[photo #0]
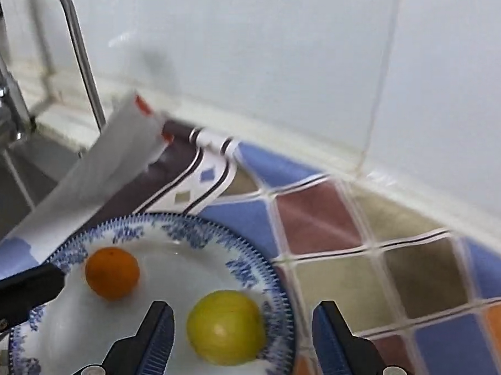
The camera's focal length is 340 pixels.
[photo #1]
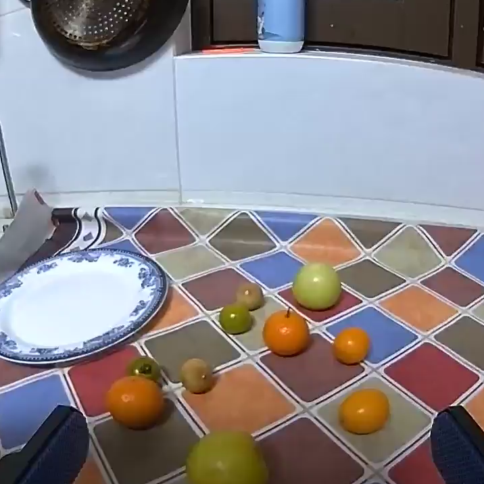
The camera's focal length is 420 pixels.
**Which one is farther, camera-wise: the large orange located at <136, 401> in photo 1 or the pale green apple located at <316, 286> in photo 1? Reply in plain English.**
The farther one is the pale green apple.

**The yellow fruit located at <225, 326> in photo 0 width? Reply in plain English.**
About 4.9 centimetres, judging by the image.

